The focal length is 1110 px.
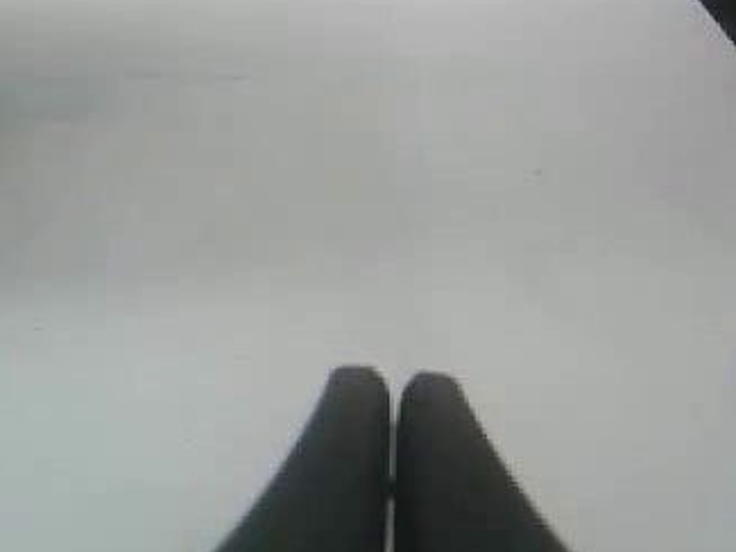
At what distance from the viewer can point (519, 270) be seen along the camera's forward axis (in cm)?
38.9

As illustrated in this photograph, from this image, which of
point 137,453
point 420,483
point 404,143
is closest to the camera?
point 420,483

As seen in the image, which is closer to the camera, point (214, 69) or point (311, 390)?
point (311, 390)

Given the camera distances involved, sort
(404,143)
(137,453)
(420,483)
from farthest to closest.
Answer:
1. (404,143)
2. (137,453)
3. (420,483)

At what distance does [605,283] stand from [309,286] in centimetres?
10.2

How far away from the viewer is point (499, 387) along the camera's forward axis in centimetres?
34.5

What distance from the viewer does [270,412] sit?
337 millimetres

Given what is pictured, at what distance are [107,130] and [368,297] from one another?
14.7cm

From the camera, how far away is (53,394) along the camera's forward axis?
1.121 feet

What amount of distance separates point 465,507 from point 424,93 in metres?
0.403

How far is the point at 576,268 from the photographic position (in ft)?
1.279

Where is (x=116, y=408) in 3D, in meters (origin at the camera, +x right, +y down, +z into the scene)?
(-0.074, 0.038, 0.338)

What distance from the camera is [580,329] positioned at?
36.6 cm

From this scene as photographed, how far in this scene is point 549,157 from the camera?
0.443m

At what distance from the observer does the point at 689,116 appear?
0.468 meters

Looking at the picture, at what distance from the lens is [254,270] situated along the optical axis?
15.23 inches

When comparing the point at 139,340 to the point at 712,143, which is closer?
the point at 139,340

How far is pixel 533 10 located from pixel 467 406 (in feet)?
0.896

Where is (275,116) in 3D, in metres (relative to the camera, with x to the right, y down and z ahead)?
(-0.039, -0.067, 0.464)

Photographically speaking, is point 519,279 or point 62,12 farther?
point 62,12

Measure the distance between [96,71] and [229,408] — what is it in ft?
0.707

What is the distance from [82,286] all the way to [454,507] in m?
0.308

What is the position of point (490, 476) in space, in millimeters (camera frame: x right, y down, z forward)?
(10, 17, 96)
